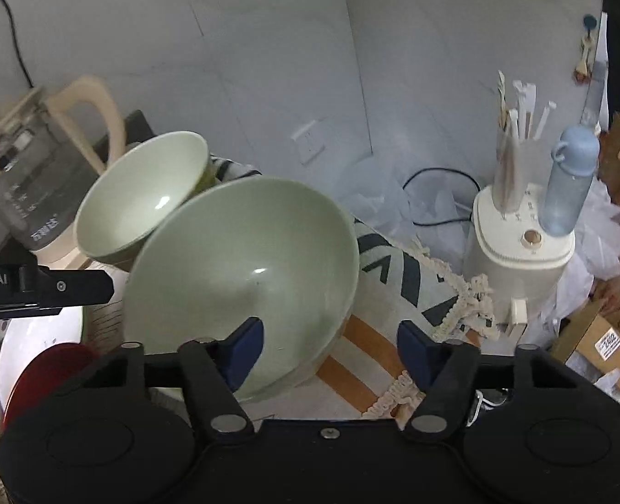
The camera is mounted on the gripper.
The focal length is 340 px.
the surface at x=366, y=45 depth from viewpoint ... 729 mm.
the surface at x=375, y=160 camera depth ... 948 mm.
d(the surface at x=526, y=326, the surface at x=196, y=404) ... 653 mm.
